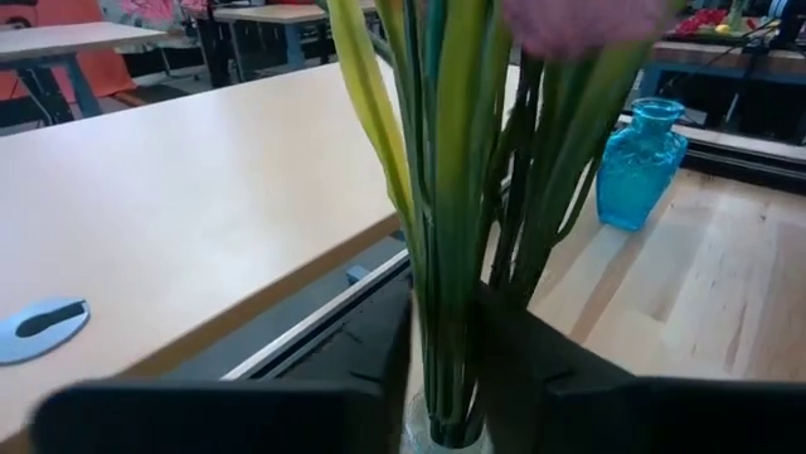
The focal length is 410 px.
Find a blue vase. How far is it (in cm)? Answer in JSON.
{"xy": [645, 150], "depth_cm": 39.2}
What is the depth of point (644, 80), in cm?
144.3
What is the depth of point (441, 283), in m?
0.097
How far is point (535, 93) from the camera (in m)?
0.085
